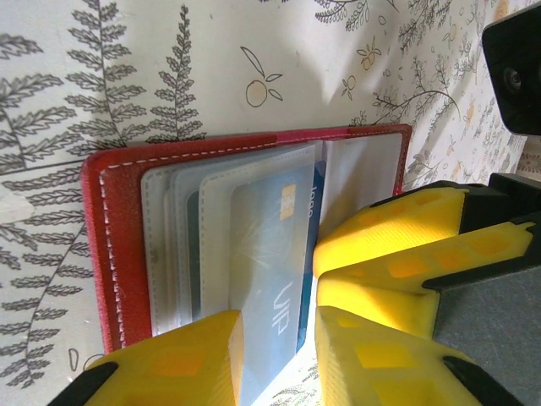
[request] Camera distance of the wallet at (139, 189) (m)? Reply in plain English.
[reply] Around 0.077m.
[request] Camera distance of the red card holder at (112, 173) (m)? Reply in plain English.
[reply] Around 0.072m.
[request] Give the vertical distance between the gripper's pointing direction and the wallet in the hand-mounted camera view. [m] Reply in plain English.
[reply] Offset is 0.041m up.
[request] How far to the side of the end effector does the red card holder lie (m)? Reply in plain English.
[reply] 0.037m to the left, more or less.
[request] Test item: indicate whether the wallet is located left or right of the gripper. Reply in plain English.
[reply] For the wallet, it's left.
[request] Teleop question: on the wrist feed, do I drive up or down to aim at the red card holder? Reply in plain English.
[reply] Up, in the camera frame.
